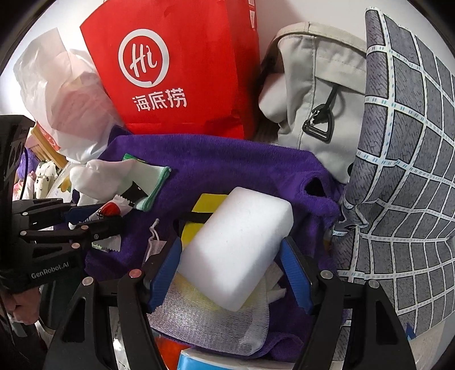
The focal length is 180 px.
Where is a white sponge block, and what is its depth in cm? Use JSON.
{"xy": [226, 258], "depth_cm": 9.9}
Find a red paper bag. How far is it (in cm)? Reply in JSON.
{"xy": [177, 66], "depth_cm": 14.9}
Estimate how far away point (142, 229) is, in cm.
18.7
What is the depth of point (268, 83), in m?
0.183
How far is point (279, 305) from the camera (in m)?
0.116
